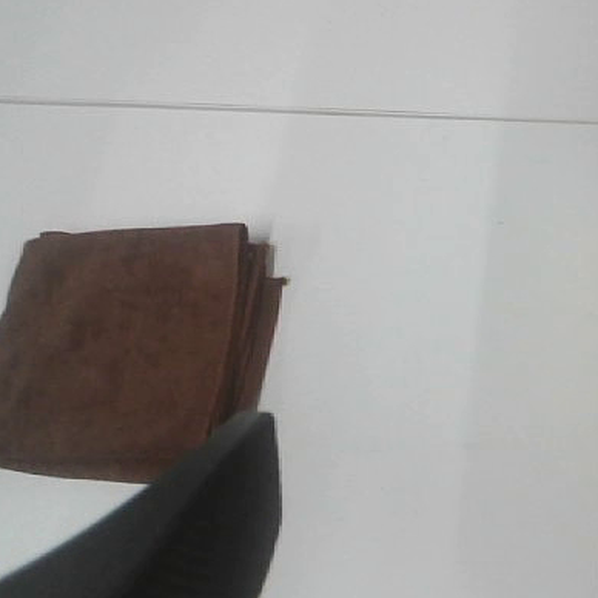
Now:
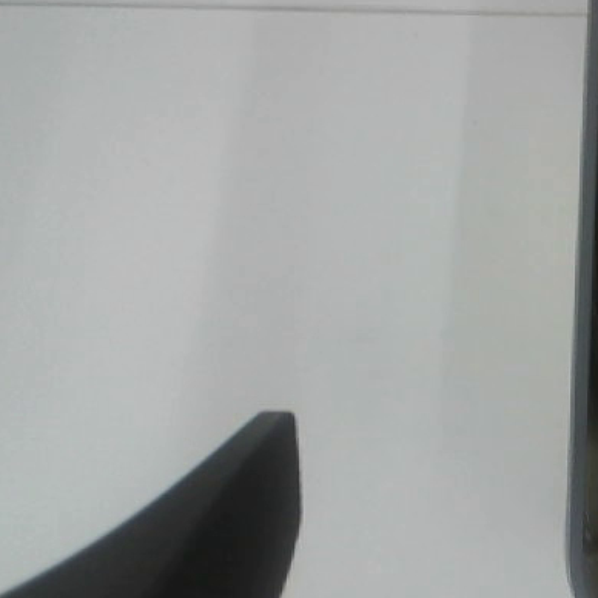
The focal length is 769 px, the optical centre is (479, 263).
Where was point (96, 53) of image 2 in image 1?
[128, 151]
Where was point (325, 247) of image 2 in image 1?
[337, 343]
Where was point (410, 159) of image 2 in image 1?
[431, 256]
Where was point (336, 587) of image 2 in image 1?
out of view
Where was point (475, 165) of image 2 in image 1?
[498, 264]
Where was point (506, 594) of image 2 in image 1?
out of view
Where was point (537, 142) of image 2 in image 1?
[562, 242]
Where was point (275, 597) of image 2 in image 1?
on the gripper
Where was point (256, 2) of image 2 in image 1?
[289, 108]
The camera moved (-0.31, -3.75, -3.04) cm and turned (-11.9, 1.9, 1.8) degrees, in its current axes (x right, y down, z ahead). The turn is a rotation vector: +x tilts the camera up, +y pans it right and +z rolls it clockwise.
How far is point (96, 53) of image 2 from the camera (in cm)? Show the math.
Same point in image 1: (128, 151)
Lens distortion: small
With the camera's turn undone = (128, 151) rotated by (11.9, -1.9, -1.8) degrees = (71, -10)
Parallax in y = -10 - 53 = -63 px
Pixels from centre = -10 - 263 = -273 px
Depth = (focal length · move down - pixels from centre · move ahead) / parallax = (769 · (-3.75) - (-273) · (-3.04)) / (-63) = (-2883.75 - 829.92) / (-63) = -3713.67 / (-63) = 58.9 cm
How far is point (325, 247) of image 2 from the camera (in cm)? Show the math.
Same point in image 1: (337, 343)
Lens distortion: small
With the camera's turn undone = (337, 343) rotated by (11.9, -1.9, -1.8) degrees = (311, 188)
Parallax in y = 188 - 247 = -59 px
Pixels from centre = 188 - 263 = -75 px
Depth = (focal length · move down - pixels from centre · move ahead) / parallax = (769 · (-3.75) - (-75) · (-3.04)) / (-59) = (-2883.75 - 228) / (-59) = -3111.75 / (-59) = 52.7 cm
